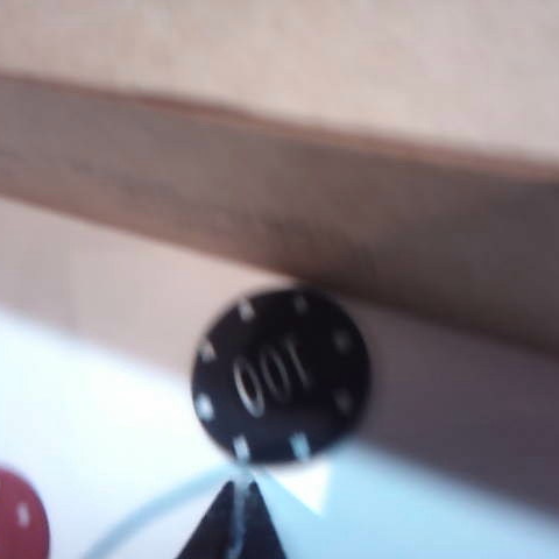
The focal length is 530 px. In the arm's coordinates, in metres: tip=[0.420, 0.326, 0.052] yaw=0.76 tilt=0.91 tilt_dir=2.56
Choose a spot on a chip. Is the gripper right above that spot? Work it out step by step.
Chip: at (281, 374)
Spot straight below the gripper: (260, 481)
Offset right in the picture ≈ 0.004 m
Offset up in the picture ≈ 0.021 m
Picture right, in the arm's axes = (cos(yaw), sin(yaw)) = (cos(0.76), sin(0.76)) = (0.725, 0.689)
Picture up, in the arm's axes = (-sin(yaw), cos(yaw)) = (-0.689, 0.725)
Move = offset right × picture right + offset up × picture up = 0.004 × (0.725, 0.689) + 0.021 × (-0.689, 0.725) = (-0.012, 0.018) m
Goal = tip + move = (0.420, 0.326) + (-0.012, 0.018) = (0.408, 0.344) m
Distance to move = √((-0.012)² + 0.018²) = 0.022 m
Lined up (within 0.02 m)? 0.022 ≥ 0.02, so no
